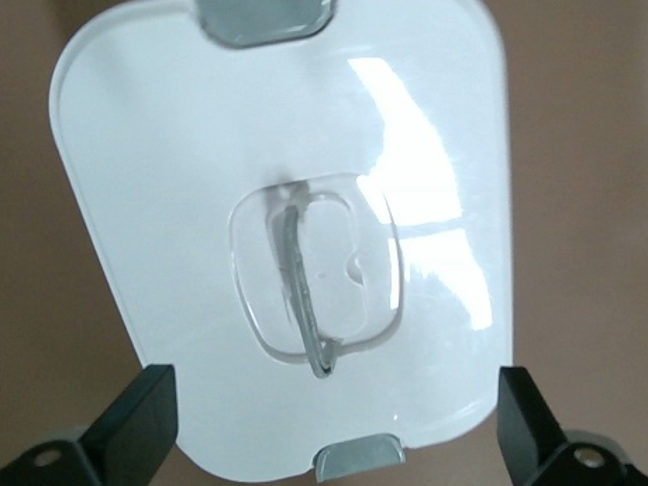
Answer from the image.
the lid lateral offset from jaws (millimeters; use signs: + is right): -34
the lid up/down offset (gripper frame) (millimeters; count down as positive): -66
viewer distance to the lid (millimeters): 276
